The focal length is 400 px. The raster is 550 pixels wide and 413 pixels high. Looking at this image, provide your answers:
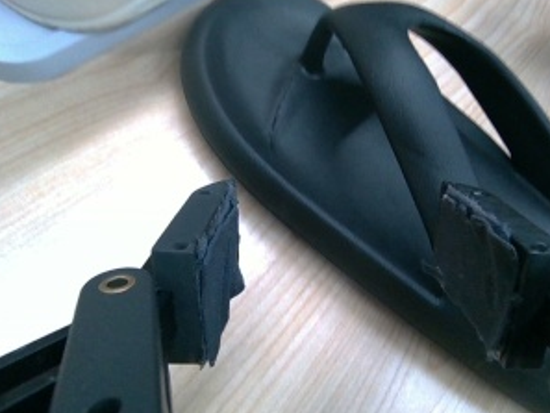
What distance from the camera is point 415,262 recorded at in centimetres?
15.9

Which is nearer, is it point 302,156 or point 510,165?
point 302,156

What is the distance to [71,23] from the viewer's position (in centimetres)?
17.0

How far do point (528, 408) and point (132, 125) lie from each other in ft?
0.70

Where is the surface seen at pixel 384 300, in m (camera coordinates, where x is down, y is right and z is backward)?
(0.038, 0.044, -0.159)

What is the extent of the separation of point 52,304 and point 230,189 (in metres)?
0.09

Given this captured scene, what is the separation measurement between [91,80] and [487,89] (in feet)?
0.60

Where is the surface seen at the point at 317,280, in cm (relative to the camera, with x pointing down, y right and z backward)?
(3.1, 1.8, -17.0)

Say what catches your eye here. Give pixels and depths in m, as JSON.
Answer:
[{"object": "flip-flop", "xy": [350, 141], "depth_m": 0.188}]

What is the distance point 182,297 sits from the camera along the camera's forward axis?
73 millimetres

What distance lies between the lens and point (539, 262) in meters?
0.07

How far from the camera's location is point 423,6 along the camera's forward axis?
0.885ft

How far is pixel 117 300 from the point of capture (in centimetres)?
6.5

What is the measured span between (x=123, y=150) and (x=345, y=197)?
95 millimetres

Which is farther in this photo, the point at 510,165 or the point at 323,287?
the point at 510,165

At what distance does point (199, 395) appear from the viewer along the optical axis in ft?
0.47

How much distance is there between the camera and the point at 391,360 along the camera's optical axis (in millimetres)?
164

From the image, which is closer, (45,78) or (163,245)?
(163,245)
